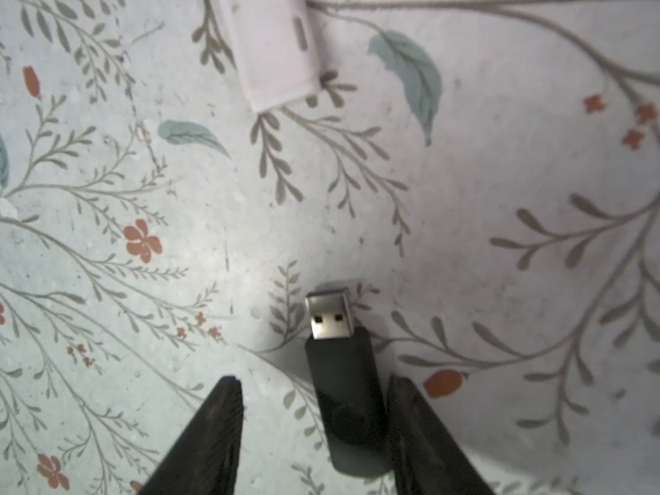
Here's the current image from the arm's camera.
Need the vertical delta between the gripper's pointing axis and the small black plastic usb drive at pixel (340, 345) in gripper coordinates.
up: 0.013 m
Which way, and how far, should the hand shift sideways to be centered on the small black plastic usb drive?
right: 0.007 m
